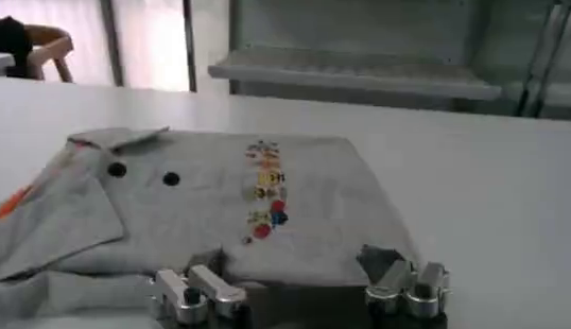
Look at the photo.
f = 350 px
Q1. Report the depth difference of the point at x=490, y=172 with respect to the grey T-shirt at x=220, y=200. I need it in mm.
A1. Around 114 mm deeper.

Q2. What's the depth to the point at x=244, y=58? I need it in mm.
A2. Maybe 1242 mm.

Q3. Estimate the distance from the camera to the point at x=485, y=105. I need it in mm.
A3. Looks like 1167 mm.

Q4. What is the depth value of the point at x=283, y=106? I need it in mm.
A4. The depth is 564 mm.

